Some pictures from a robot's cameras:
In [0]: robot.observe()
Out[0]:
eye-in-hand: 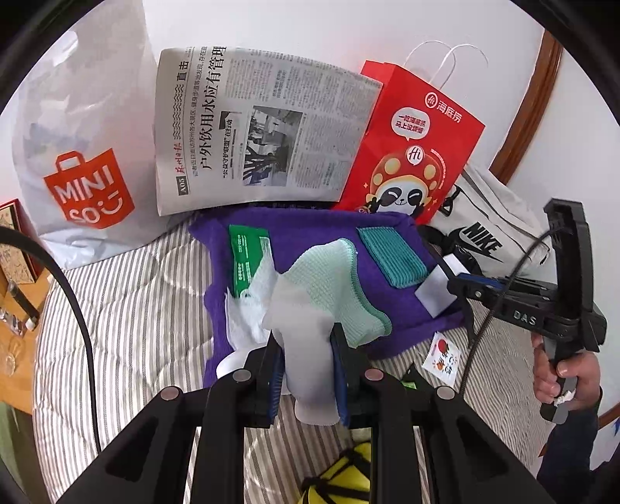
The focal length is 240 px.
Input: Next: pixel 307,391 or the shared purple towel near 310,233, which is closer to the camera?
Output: pixel 307,391
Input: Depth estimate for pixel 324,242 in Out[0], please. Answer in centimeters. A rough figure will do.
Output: about 35 cm
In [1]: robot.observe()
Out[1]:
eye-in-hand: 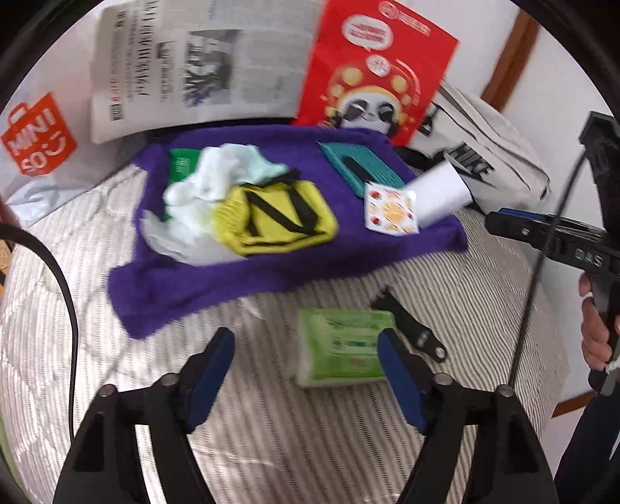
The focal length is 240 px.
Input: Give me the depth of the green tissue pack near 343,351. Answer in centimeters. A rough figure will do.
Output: about 14 cm
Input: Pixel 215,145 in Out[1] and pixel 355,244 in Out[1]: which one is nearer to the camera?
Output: pixel 355,244 in Out[1]
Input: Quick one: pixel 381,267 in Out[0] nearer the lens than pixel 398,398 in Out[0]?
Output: no
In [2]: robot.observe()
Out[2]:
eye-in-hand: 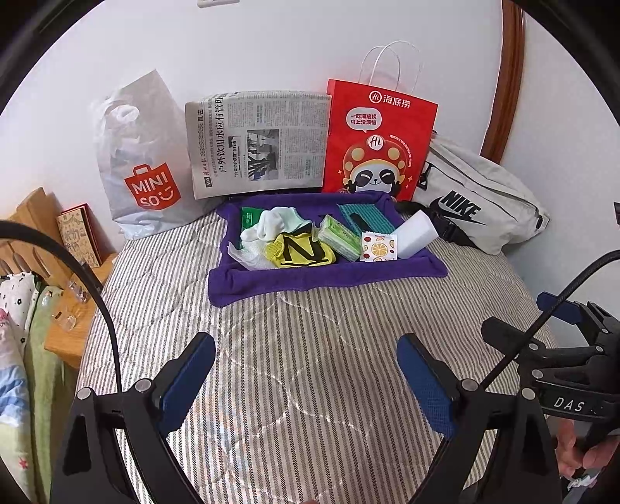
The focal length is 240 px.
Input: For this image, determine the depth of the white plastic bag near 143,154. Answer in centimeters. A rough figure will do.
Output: about 27 cm
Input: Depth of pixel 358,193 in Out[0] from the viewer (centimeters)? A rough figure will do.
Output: about 36 cm
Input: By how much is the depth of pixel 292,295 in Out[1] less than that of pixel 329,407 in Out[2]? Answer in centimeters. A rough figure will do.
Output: 4 cm
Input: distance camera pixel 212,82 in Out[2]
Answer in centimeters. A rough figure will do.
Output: about 35 cm
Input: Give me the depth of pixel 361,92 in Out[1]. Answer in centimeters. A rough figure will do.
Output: about 27 cm
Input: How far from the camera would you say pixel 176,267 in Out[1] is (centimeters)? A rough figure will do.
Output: about 14 cm
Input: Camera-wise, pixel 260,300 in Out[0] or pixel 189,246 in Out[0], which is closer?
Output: pixel 260,300 in Out[0]
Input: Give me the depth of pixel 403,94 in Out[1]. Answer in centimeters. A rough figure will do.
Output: about 28 cm
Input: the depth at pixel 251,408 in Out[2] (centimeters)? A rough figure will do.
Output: about 23 cm
